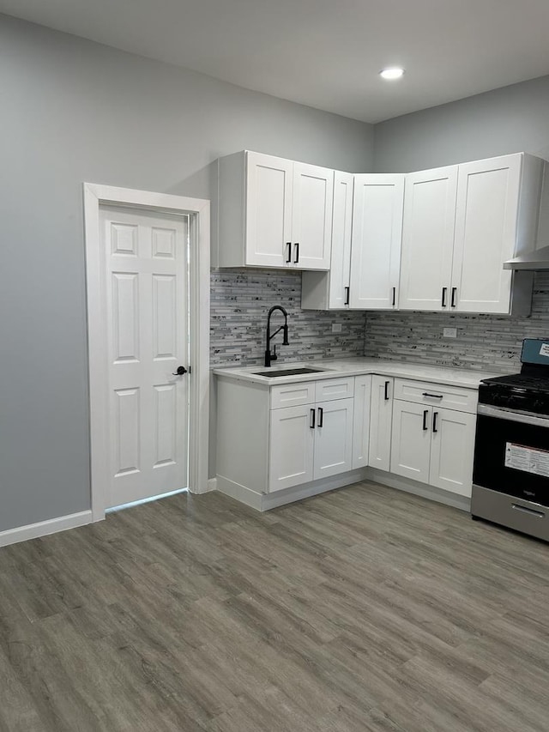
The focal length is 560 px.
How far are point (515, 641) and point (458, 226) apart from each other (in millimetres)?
2638

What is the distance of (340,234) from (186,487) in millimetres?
2203

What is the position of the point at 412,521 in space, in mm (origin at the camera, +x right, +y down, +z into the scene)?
(894, 1008, 3660)

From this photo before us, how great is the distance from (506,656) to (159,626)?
1483mm

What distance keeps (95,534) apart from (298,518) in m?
1.26

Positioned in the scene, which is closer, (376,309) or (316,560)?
(316,560)

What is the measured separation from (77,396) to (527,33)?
3.26 metres

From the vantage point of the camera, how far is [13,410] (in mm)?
3152

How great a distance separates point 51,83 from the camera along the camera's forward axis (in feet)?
10.3

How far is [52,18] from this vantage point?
2.96 meters

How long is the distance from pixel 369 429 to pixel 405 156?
225cm

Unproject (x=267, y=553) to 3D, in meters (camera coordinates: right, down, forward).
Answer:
(-0.04, 1.06, 3.19)

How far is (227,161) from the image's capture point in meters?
3.78

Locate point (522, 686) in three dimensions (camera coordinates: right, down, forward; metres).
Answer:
(0.95, 1.23, 2.16)

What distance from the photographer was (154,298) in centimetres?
378

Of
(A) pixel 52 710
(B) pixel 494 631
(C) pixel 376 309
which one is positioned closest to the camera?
(A) pixel 52 710

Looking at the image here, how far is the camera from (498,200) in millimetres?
3709

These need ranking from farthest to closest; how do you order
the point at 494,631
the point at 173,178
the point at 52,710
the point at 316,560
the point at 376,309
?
the point at 376,309 → the point at 173,178 → the point at 316,560 → the point at 494,631 → the point at 52,710

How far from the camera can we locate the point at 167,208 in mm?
3664

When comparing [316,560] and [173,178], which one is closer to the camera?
[316,560]

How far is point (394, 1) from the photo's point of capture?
2.72 m

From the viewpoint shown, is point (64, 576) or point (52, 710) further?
point (64, 576)

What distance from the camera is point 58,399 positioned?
3322mm
